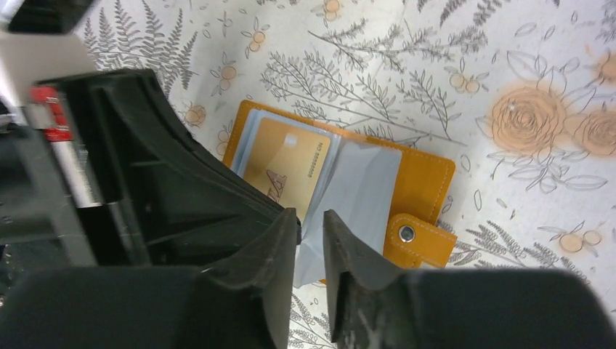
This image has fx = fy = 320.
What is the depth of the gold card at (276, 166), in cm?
24.0
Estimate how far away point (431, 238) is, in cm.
18.5
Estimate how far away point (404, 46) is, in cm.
21.5
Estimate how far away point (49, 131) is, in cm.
11.5
